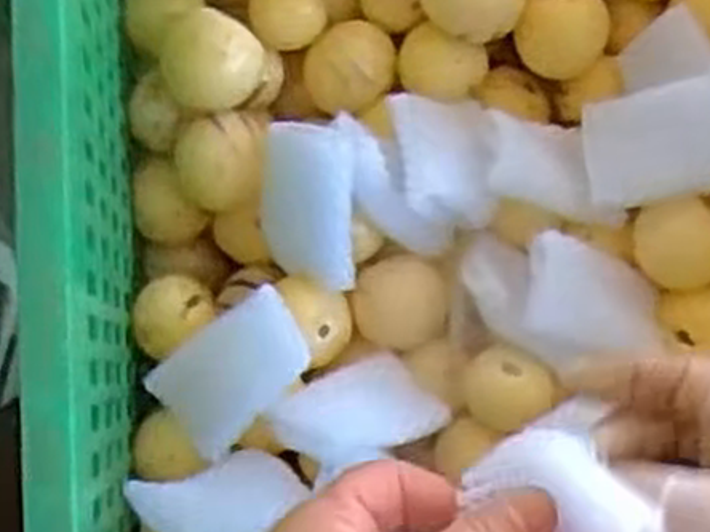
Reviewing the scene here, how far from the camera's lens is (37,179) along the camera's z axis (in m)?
0.387

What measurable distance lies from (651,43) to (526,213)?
0.308 feet

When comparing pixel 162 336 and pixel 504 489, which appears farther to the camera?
pixel 162 336

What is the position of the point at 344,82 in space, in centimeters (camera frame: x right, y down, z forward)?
(-0.5, -8.5, 58.5)

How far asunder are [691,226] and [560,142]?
7.0 centimetres

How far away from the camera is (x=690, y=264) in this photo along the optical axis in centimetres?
57.4

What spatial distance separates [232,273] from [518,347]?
150 millimetres

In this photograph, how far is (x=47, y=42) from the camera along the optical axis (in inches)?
15.47

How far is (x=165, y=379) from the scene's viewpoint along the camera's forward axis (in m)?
0.554

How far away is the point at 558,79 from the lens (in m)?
0.590

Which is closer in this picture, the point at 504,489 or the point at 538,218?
the point at 504,489

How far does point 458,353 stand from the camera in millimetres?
585

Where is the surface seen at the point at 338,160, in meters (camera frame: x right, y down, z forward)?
(-0.007, -0.045, 0.540)

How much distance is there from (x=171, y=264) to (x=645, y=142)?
23.2 centimetres

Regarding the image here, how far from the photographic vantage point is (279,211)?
0.566 m

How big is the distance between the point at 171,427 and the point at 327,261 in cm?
10.1

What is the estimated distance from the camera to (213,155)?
1.847ft

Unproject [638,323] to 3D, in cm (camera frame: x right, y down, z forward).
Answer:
(12.6, 2.6, 56.2)

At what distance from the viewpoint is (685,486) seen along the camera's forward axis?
1.207 feet

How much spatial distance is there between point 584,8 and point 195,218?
0.676ft
